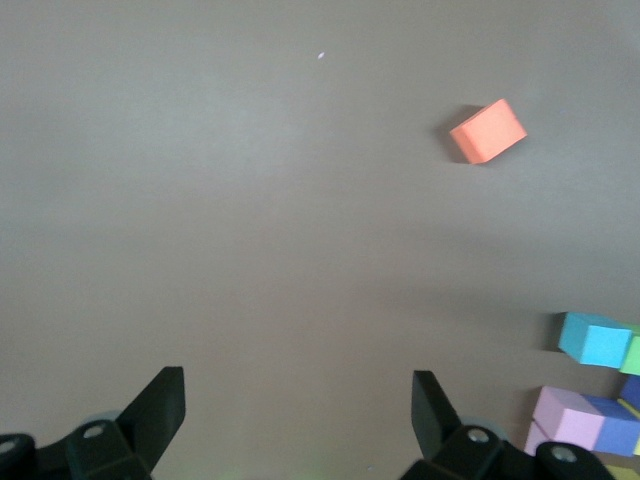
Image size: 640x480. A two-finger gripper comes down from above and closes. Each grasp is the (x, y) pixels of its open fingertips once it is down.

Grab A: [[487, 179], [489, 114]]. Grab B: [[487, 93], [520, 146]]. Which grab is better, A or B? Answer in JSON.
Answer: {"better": "B", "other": "finger_hits_object"}

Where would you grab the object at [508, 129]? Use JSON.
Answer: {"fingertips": [[482, 166], [490, 100]]}

